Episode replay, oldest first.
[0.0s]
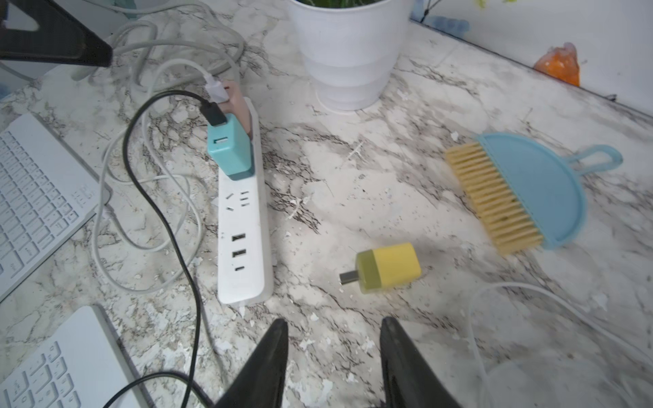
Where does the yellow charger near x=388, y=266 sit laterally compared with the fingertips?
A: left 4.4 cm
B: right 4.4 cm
B

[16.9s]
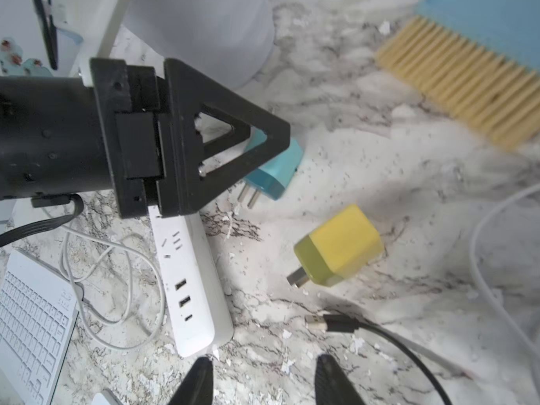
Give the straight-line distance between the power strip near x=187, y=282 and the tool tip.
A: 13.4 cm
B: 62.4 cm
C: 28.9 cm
A

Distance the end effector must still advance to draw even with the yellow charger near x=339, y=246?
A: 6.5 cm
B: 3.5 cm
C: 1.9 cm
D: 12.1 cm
A

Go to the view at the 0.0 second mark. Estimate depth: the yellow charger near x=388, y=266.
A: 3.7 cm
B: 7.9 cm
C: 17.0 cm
C

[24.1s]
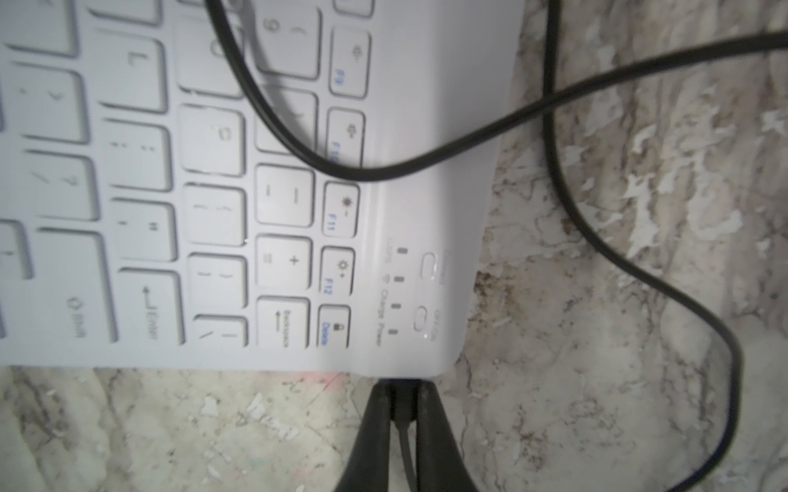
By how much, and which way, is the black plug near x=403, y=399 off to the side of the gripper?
Right 0.2 cm

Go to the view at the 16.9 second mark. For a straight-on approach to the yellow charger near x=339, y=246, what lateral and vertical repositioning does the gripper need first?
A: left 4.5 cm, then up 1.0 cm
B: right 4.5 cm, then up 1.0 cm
B

